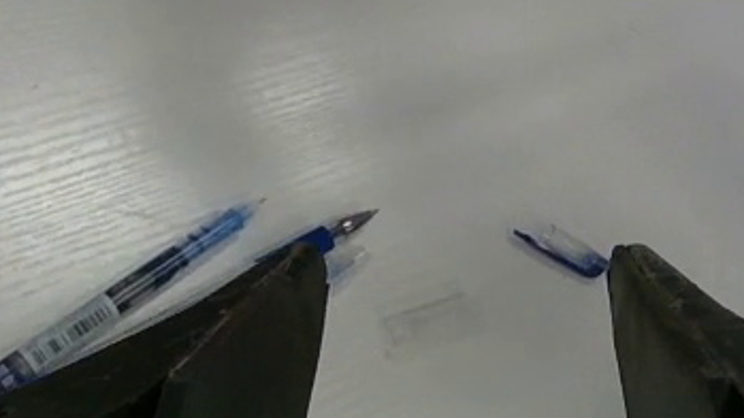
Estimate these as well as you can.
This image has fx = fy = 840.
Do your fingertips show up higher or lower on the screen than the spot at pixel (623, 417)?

Higher

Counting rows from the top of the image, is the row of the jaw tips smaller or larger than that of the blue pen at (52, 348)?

Smaller

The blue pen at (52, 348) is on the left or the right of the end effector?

Left

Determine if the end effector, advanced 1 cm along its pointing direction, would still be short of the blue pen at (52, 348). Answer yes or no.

Yes

